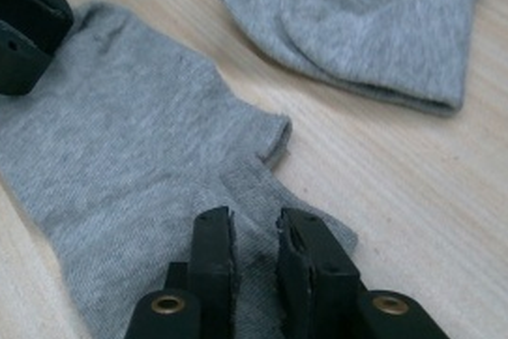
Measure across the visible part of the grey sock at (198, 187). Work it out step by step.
Physical size: about 7.7 cm
Opposite edges: (62, 268), (287, 136)
Size in the image = sqrt((287 - 62)^2 + (268 - 136)^2) = 261 px
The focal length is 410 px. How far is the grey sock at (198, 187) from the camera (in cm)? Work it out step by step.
Distance = focal length * physical size / size in the image = 410 * 7.7 / 261 = 12.1 cm
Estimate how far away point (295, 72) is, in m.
0.146
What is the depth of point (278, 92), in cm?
14.3
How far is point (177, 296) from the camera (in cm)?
6.8
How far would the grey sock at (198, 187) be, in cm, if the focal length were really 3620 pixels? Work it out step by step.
Distance = focal length * physical size / size in the image = 3620 * 7.7 / 261 = 106.8 cm
